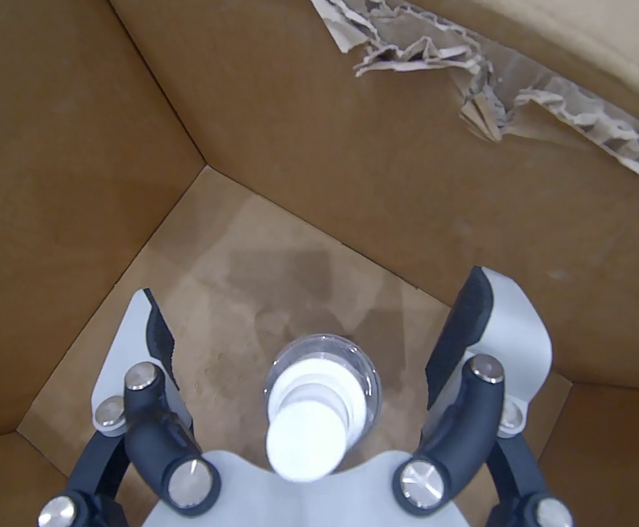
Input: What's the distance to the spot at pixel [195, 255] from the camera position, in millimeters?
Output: 225
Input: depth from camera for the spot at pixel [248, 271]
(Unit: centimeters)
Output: 22.0
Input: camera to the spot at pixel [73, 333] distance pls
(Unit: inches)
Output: 8.4
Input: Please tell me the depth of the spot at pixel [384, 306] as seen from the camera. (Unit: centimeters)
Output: 21.1
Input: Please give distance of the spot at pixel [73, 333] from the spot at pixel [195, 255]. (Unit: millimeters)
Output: 97
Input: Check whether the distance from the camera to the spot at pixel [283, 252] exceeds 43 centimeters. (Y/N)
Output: N
